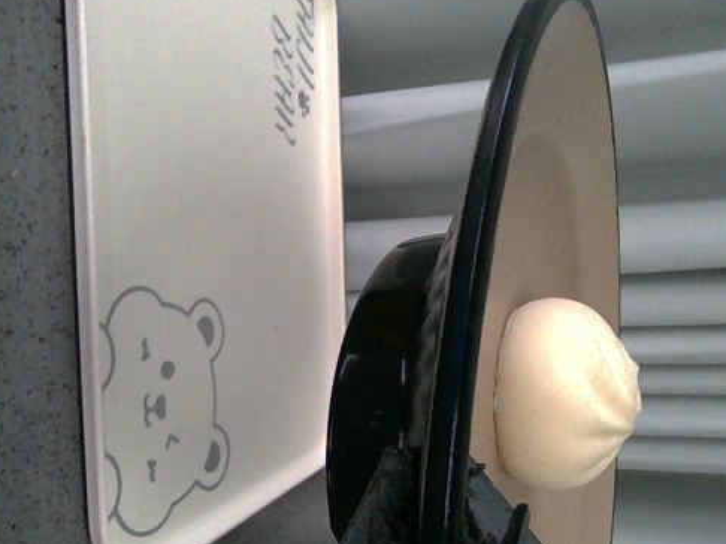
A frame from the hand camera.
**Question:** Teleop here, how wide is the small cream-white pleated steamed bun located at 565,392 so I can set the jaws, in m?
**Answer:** 0.038

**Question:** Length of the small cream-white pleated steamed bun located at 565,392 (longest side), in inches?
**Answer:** 2.1

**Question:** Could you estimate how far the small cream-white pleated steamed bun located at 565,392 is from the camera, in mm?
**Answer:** 158

